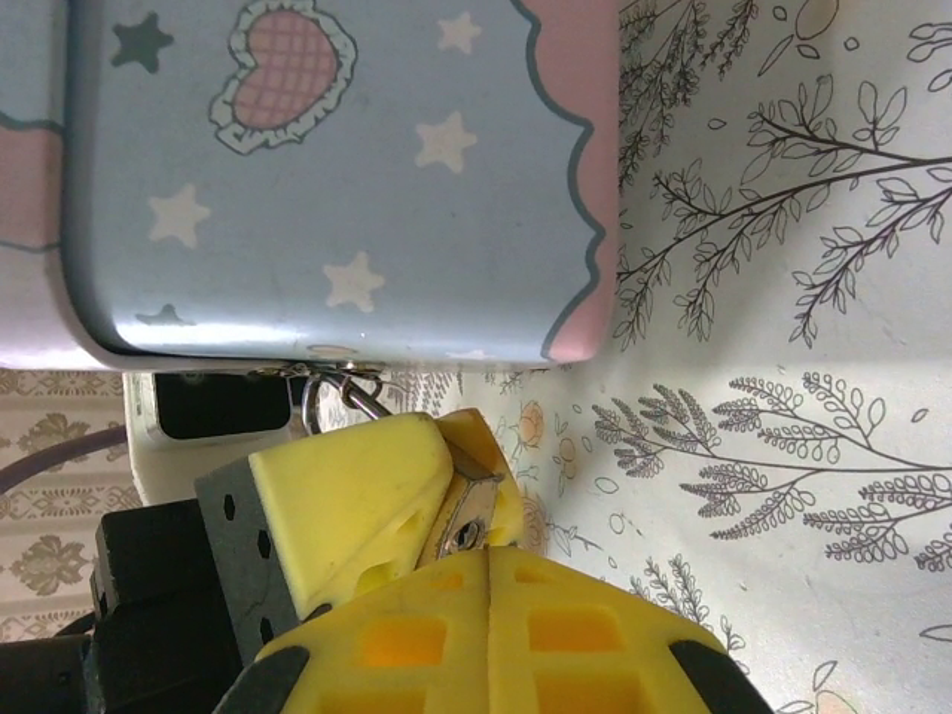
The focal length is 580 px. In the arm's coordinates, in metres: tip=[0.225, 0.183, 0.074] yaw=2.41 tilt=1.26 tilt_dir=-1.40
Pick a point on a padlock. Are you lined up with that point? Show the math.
Padlock: pixel (479, 503)
Going straight down, the gripper lands at: (778, 550)
Error right in the image ~ -0.022 m
Error up in the image ~ 0.011 m
Image right, in the arm's axes = (cos(yaw), sin(yaw)) = (cos(2.41), sin(2.41)) = (-0.744, 0.668)
Image up, in the arm's axes = (-sin(yaw), cos(yaw)) = (-0.668, -0.744)
Move = error right * image right + error up * image up = -0.022 * (-0.744, 0.668) + 0.011 * (-0.668, -0.744) = (0.009, -0.023) m
Target = tip + move = (0.225, 0.183) + (0.009, -0.023) = (0.234, 0.160) m
Length of the move = sqrt(0.009**2 + (-0.023)**2) = 0.025 m
Lined up (within 0.02 m)? 0.025 >= 0.02, so no
